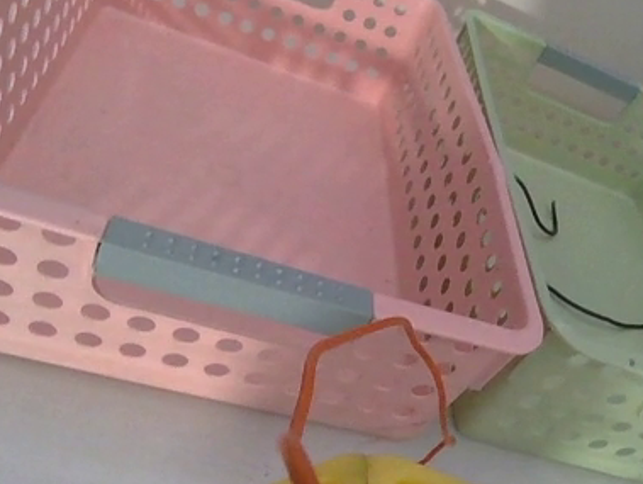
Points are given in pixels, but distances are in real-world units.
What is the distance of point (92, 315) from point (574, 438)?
0.199 m

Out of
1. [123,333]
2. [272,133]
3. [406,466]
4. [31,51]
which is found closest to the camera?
[406,466]

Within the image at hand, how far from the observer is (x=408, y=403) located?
0.249m

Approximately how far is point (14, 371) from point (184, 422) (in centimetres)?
6.0

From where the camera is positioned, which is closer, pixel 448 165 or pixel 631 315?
pixel 448 165

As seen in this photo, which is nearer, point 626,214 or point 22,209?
point 22,209

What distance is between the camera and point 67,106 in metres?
0.339

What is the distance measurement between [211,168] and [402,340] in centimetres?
16.8

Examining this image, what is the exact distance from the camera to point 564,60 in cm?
45.0

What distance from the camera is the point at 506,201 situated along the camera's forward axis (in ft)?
0.897

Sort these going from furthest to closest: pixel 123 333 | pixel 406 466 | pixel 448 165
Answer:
pixel 448 165 → pixel 123 333 → pixel 406 466

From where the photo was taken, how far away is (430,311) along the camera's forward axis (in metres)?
0.207

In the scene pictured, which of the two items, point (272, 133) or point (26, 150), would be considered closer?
point (26, 150)

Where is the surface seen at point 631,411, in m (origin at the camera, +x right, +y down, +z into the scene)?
(0.123, 0.067, 0.256)

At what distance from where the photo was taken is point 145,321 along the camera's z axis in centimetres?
21.6

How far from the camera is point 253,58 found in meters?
0.443

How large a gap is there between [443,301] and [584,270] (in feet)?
0.559

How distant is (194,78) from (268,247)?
13.7 cm

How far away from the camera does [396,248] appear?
35.3 centimetres

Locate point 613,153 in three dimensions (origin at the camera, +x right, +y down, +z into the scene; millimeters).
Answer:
(221, -67, 492)

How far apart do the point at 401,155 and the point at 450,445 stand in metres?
0.179

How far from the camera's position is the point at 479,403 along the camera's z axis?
0.888 ft

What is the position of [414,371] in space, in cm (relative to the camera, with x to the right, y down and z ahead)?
(3.3, 4.5, 23.2)
